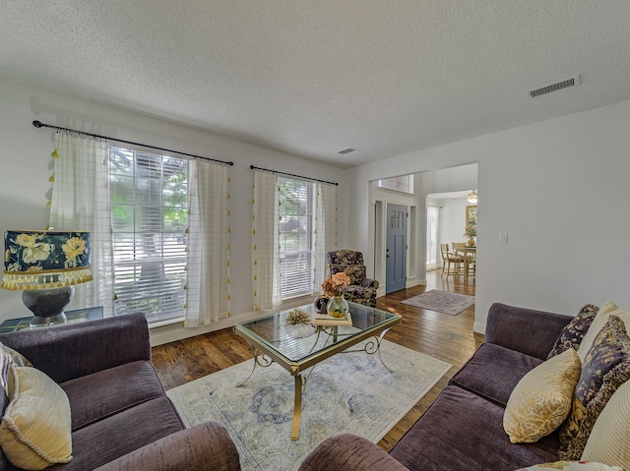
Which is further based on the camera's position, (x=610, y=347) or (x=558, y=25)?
(x=558, y=25)

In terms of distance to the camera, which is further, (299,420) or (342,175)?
(342,175)

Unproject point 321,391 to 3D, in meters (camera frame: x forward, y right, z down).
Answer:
(1.97, 0.05, 1.25)

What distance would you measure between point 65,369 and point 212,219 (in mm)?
1951

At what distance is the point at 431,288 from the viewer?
5.61 metres

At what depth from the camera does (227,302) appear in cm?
331

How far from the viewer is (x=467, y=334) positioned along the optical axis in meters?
3.13

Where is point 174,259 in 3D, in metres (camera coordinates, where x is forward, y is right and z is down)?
(2.93, -1.66, 0.28)

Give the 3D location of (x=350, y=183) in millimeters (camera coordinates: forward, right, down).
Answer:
(4883, 710, -1031)

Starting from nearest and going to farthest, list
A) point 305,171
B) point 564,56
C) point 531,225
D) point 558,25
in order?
point 558,25 < point 564,56 < point 531,225 < point 305,171

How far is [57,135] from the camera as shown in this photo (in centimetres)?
224

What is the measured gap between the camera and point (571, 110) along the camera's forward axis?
2.52 m

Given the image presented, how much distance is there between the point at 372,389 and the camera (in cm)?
201

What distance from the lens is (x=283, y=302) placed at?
3984mm

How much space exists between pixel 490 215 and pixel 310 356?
9.54ft

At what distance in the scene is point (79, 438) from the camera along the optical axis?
102 centimetres

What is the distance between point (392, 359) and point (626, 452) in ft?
6.64

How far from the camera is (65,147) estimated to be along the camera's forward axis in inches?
89.5

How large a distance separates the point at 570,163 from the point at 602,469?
10.4ft

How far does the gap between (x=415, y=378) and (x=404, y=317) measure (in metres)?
1.64

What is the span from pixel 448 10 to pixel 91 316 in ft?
10.7

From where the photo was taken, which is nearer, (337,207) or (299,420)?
(299,420)

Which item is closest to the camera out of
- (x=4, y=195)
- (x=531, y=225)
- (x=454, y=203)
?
(x=4, y=195)
